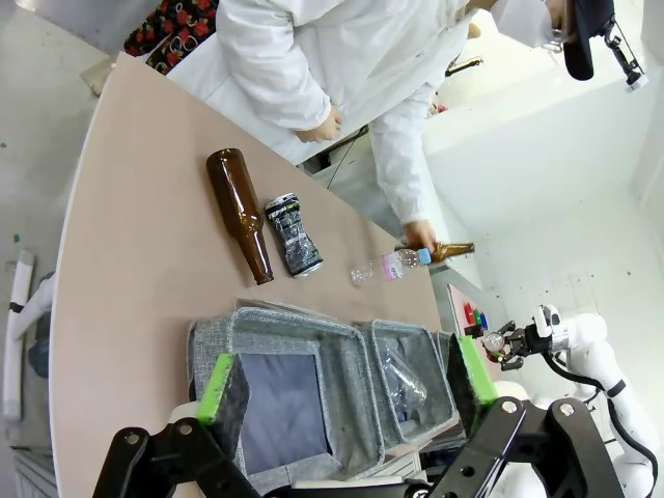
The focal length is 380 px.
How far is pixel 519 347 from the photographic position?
0.89m

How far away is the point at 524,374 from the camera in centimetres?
274.8

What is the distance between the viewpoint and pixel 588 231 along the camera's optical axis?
9.121ft

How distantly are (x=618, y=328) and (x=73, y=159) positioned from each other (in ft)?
11.81

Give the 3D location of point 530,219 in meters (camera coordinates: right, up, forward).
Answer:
(1.809, 0.321, 3.107)

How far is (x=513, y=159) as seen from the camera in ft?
8.06

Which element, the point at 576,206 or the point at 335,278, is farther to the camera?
the point at 576,206

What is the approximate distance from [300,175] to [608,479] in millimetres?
735

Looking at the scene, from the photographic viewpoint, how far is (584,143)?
2244 millimetres

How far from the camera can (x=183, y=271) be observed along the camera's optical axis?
42.6 centimetres

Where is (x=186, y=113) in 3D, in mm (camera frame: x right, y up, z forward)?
(-218, 211, 507)

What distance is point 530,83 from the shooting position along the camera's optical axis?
6.965ft

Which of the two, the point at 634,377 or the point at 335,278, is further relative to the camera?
the point at 634,377

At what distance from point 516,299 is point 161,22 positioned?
3.23 meters

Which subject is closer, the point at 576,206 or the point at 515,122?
the point at 515,122

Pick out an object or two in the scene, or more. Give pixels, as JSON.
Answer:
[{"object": "Bottle basket", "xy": [310, 333]}]

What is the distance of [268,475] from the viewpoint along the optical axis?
0.41 meters

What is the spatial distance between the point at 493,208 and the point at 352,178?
1298 mm
